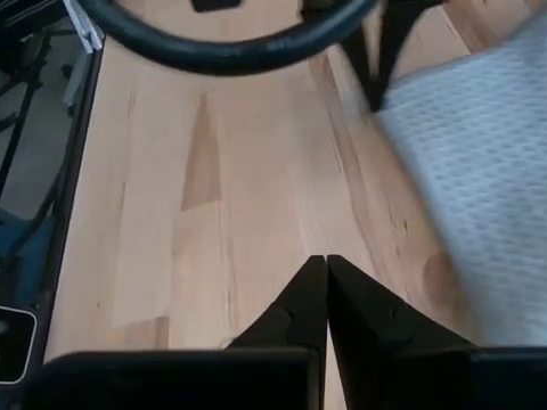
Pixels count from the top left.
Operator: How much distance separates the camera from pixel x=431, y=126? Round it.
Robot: I'd say 21 cm.
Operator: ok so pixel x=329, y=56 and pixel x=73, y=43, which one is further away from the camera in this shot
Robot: Pixel x=73, y=43.
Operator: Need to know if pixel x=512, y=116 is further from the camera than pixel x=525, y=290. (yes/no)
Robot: yes
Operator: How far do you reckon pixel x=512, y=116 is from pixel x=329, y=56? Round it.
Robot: About 13 cm.
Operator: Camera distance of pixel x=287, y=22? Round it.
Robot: The depth is 31 cm.
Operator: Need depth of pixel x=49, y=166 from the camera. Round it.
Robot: Around 171 cm.
